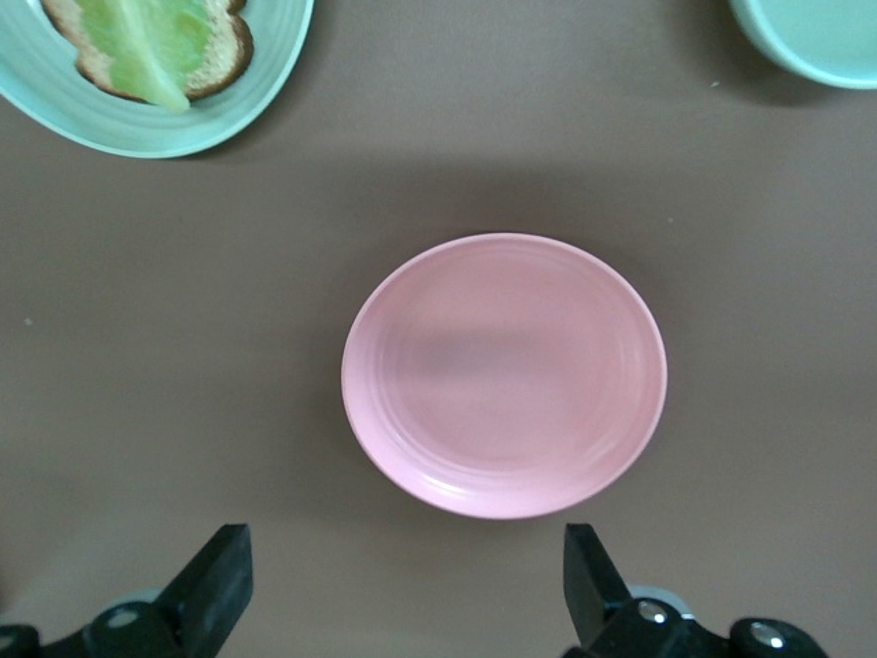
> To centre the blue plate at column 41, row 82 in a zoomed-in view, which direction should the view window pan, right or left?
left
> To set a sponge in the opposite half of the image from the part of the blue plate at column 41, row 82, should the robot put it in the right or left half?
right
